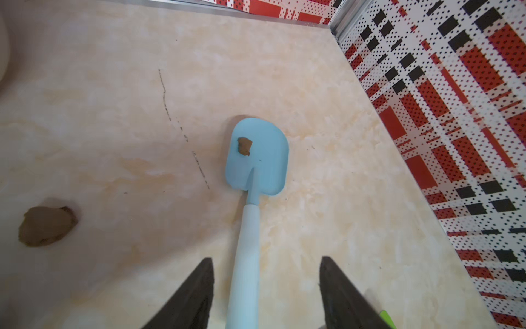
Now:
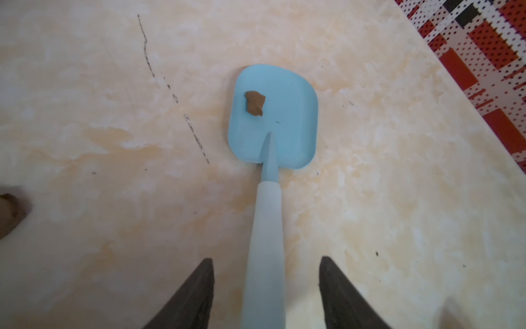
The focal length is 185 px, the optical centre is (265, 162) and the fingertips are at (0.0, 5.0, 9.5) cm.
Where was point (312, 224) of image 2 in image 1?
[280, 236]
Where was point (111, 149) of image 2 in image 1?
[138, 175]
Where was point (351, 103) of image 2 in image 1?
[313, 147]
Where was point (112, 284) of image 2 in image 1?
[139, 273]
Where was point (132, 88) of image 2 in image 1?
[154, 129]
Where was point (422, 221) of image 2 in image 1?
[355, 235]
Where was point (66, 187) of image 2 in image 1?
[105, 202]
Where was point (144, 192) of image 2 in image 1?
[162, 208]
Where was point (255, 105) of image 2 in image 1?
[245, 147]
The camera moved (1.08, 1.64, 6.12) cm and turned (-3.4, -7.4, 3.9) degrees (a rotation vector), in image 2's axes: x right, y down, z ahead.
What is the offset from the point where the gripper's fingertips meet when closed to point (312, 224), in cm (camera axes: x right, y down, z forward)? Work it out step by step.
In image 1: (280, 236)
Lens distortion: small
Corrected for the turn = (280, 236) rotated by (3.4, 7.4, -3.9) degrees = (309, 223)
Disparity in x = 309 - 312 = -3 px, too small to triangulate
Depth by eye ≈ 14.3 cm
Right of the camera ≈ 3.7 cm
Down from the camera ≈ 4.5 cm
Offset = (right, down, depth) - fingertips = (3.7, 4.5, 14.3) - (0.0, 5.0, 9.5) = (3.7, -0.5, 4.8) cm
Between the fingers? no
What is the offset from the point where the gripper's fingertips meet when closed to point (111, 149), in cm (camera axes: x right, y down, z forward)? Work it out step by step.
In image 1: (138, 175)
Lens distortion: small
Corrected for the turn = (138, 175) rotated by (3.4, 7.4, -3.9) degrees = (172, 171)
Disparity in x = 172 - 111 = 61 px
Pixels from centre = 172 - 265 = -93 px
Depth = (focal length × move right - pixels from centre × move ahead) / disparity = (185 × 1.08 - (-93) × 6.12) / 61 = (199.8 - (-569.16)) / 61 = 768.96 / 61 = 12.6 cm
Right of the camera = (x - centre x) × depth / focal length = (111 - 265) × 12.6 / 185 = -10.5 cm
Down from the camera = (y - centre y) × depth / focal length = (149 - 162) × 12.6 / 185 = -0.9 cm
Offset = (right, down, depth) - fingertips = (-10.5, -0.9, 12.6) - (0.0, 5.0, 9.5) = (-10.5, -5.9, 3.1) cm
Between the fingers? no
